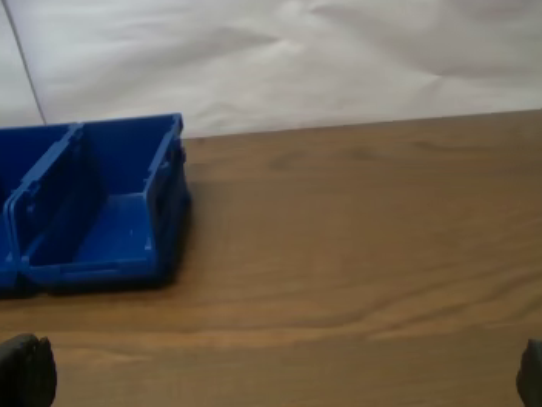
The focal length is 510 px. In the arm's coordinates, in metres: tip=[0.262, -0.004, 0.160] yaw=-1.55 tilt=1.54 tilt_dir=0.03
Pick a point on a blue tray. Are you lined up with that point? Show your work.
Blue tray: at (94, 213)
Spot straight below the gripper: below the image
Gap right in the image ≈ -0.203 m
Gap up in the image ≈ 0.315 m
Image right, in the arm's axes = (cos(yaw), sin(yaw)) = (cos(-1.55), sin(-1.55)) = (0.021, -1.000)
Image up, in the arm's axes = (-sin(yaw), cos(yaw)) = (1.000, 0.021)
Move = gap right · image right + gap up · image up = -0.203 · (0.021, -1.000) + 0.315 · (1.000, 0.021) = (0.311, 0.210) m
New position = tip + move = (0.262, -0.004) + (0.311, 0.210) = (0.573, 0.206) m
Distance to move = √(0.311² + 0.210²) = 0.375 m
Lined up (within 0.02 m)? 0.375 ≥ 0.02, so no
